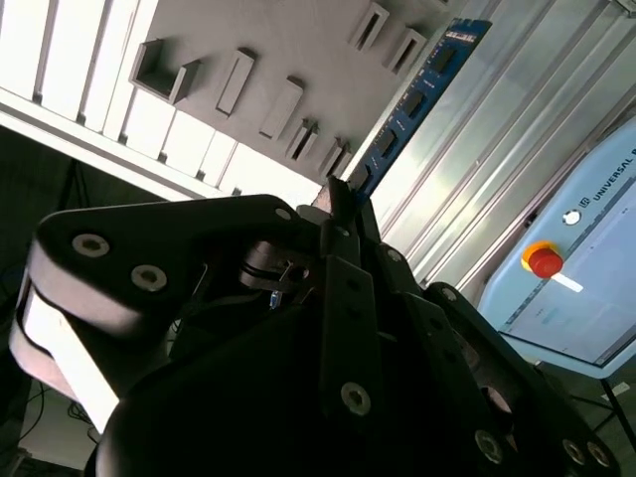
From where this photo was taken, how far away is the point at 624,353? -> approx. 49 centimeters
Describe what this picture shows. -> A black robot gripper holds a blue circuit board over a ridged metal surface, next to a grey slotted fixture and a touchscreen control panel.
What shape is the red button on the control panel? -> The red button is round.
distance camera the point at 483,60 -> approx. 34 centimeters
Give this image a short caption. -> Robot gripper holding a blue circuit board
What's the camera's distance to the point located at 586,289? -> approx. 43 centimeters
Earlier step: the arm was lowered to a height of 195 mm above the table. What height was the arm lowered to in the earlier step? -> It was lowered to 195 mm above the table.
